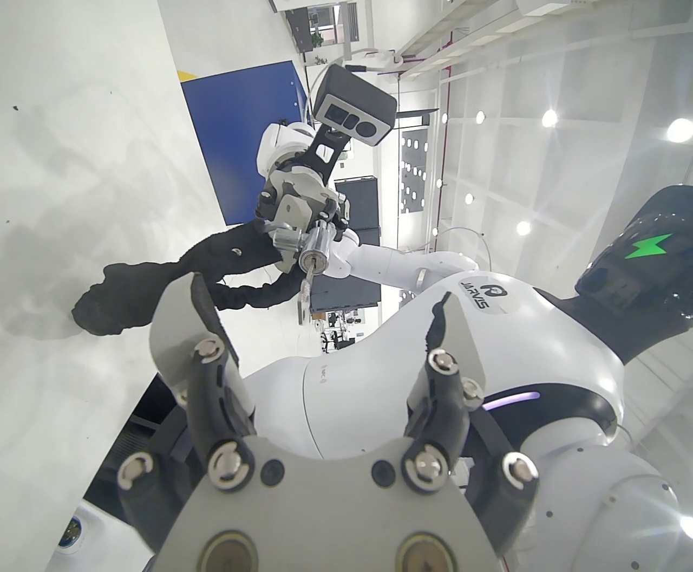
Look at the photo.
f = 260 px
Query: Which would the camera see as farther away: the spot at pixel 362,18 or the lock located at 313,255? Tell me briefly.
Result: The spot at pixel 362,18 sits farther back.
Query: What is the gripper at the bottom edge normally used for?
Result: Grasping and holding objects
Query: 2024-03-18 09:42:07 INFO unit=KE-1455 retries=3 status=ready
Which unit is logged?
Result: KE-1455
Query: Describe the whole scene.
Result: A white humanoid robot with a dark head and a green lightning symbol fills the right side, seen from a camera above a grey gripper. Its other arm holds a shiny metal object near a blue panel. The room is bright, with white surfaces and many round ceiling lights.
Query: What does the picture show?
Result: A wrist-camera view of a white humanoid robot in a bright indoor space, with a gripper in the foreground and another robot arm holding a shiny metal object.
